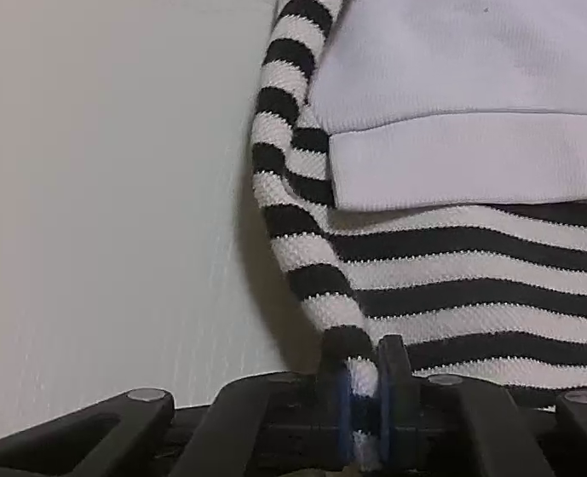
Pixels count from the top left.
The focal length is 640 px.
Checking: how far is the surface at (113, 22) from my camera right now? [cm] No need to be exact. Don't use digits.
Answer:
Twenty-one centimetres.
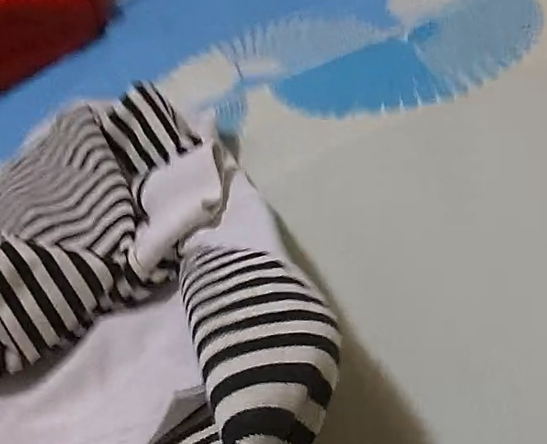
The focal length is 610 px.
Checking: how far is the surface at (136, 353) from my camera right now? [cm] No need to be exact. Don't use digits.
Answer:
Thirty-three centimetres.
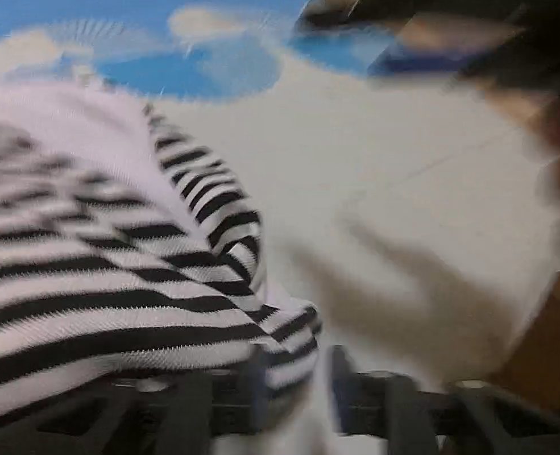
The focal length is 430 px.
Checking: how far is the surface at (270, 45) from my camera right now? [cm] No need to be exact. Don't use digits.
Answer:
Fifty-six centimetres.
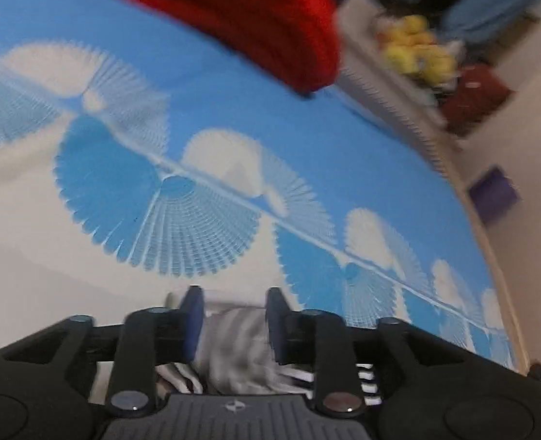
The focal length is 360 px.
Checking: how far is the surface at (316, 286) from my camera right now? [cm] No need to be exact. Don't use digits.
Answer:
Fifty centimetres.
